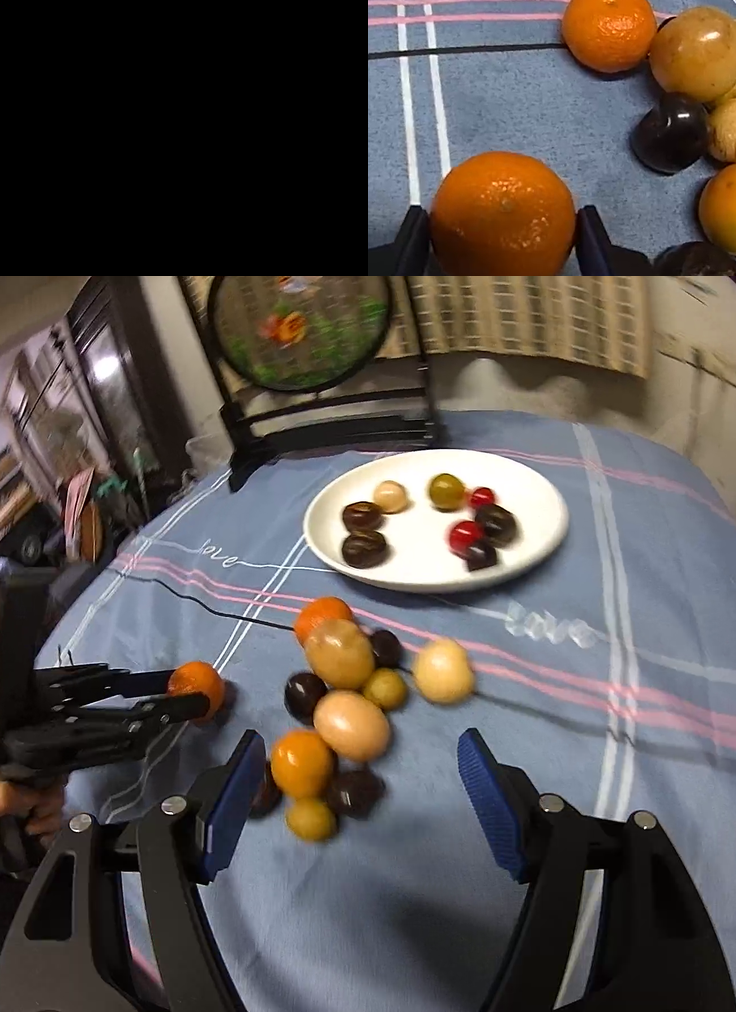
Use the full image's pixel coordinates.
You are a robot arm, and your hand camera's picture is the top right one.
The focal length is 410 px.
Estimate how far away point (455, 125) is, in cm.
17.0
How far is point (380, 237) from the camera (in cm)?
14.1
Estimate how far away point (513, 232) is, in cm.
10.1
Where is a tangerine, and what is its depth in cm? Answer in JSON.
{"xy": [503, 224], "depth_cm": 10.2}
